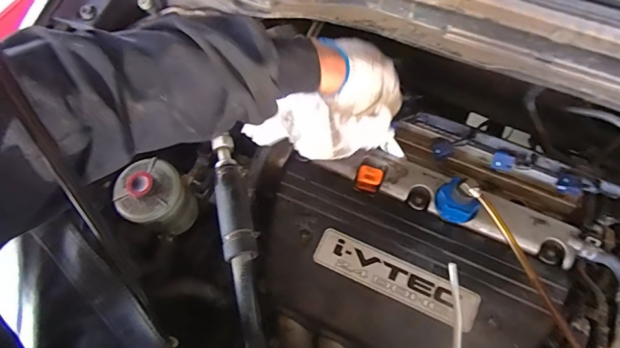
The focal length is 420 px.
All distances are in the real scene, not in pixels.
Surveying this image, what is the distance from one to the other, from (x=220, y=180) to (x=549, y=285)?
1.480ft

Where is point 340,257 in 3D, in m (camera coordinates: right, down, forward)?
(0.042, 0.115, 0.580)

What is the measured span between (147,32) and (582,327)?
59.2 cm

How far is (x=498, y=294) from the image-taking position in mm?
551

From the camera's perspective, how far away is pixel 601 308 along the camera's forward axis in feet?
1.76

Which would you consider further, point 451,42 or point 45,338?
point 451,42

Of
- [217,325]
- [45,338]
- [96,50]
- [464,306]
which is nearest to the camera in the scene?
[96,50]

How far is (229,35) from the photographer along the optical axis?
39.9 cm

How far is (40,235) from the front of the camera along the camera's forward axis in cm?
51.0

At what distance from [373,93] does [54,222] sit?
41.6cm

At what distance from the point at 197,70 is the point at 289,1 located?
306mm

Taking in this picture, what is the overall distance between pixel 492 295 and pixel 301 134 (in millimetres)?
328

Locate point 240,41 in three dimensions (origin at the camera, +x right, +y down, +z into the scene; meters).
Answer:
(-0.066, -0.126, 0.401)

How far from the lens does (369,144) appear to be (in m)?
0.58

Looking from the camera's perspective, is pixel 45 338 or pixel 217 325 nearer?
pixel 45 338

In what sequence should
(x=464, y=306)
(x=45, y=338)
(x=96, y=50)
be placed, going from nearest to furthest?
(x=96, y=50) → (x=45, y=338) → (x=464, y=306)

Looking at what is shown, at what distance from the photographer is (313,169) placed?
64.5 centimetres

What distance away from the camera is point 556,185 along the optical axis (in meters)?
0.62

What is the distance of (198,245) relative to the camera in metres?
0.63

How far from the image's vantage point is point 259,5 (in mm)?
642

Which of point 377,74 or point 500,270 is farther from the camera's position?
point 500,270

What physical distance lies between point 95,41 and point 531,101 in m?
0.64

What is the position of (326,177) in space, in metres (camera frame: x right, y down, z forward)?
(0.025, 0.005, 0.640)
